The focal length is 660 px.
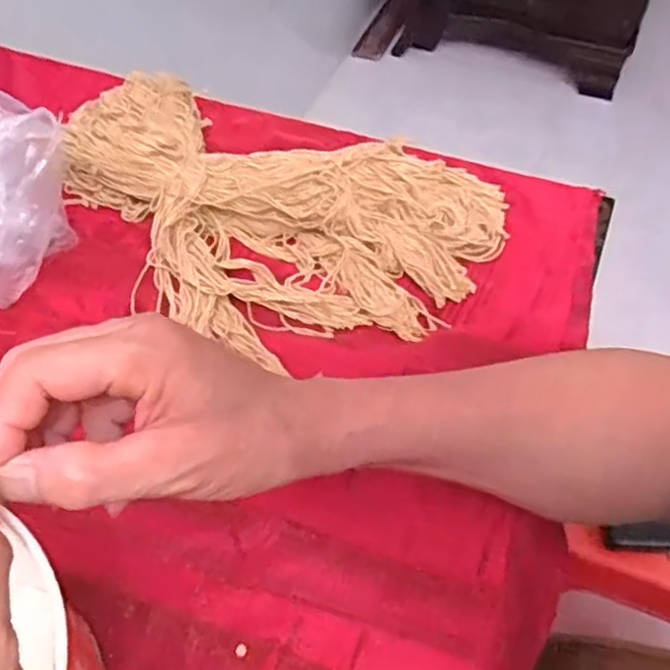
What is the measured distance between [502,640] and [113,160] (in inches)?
17.91

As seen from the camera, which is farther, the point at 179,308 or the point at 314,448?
the point at 179,308

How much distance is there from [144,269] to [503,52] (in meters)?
1.84

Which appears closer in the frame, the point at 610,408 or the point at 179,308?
the point at 610,408

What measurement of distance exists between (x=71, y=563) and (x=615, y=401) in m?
0.32

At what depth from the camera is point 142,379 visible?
266 millimetres

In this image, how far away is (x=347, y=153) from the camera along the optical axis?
1.771 feet

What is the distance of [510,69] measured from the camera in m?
2.06

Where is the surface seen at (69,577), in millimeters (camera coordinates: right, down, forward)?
(-152, 139, 379)

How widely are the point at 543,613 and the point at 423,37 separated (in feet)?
6.41

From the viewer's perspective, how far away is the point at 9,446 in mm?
261

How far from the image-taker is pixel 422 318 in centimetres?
48.8

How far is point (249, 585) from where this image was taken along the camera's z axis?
0.38 meters

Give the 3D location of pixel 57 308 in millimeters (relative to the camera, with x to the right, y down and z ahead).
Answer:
(-215, -21, 511)

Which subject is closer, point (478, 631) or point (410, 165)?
point (478, 631)

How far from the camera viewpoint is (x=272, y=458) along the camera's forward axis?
0.951 feet

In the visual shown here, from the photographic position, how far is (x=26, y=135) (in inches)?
18.47

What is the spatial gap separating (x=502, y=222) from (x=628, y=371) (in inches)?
8.07

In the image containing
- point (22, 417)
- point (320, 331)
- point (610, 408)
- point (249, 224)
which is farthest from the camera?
point (249, 224)

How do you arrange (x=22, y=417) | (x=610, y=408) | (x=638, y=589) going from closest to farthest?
(x=22, y=417), (x=610, y=408), (x=638, y=589)

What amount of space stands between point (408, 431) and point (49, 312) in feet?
1.06

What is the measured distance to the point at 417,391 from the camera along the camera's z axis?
1.119 ft

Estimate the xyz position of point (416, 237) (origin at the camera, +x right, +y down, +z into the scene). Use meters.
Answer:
(0.064, -0.076, 0.515)
